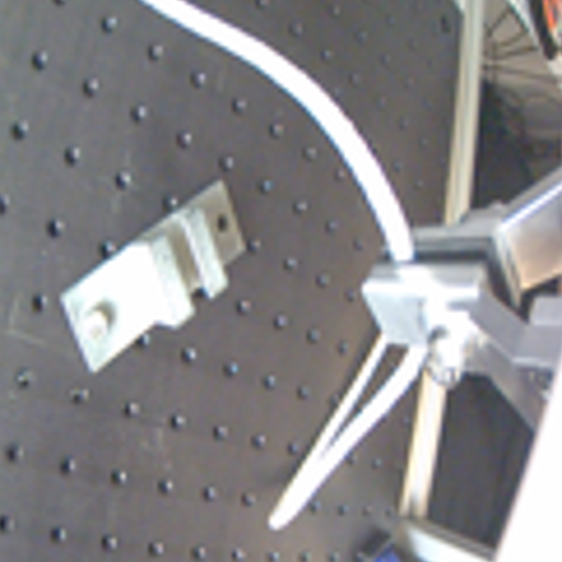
farthest of the spot at pixel (137, 327) and the spot at pixel (271, 248)	The spot at pixel (271, 248)
d(the spot at pixel (271, 248), the spot at pixel (118, 109))	0.098 metres
viewer distance to the spot at pixel (118, 109)	0.208 metres
nearer of the spot at pixel (229, 71) and the spot at pixel (392, 71)	The spot at pixel (229, 71)
